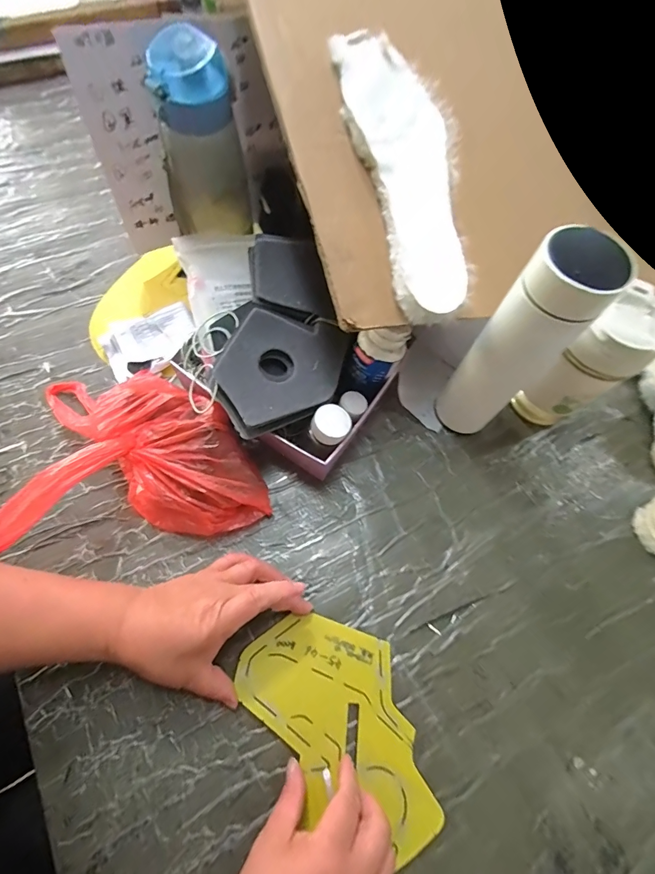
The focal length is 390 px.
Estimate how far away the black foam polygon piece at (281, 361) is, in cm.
37.8
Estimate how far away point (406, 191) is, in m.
0.329
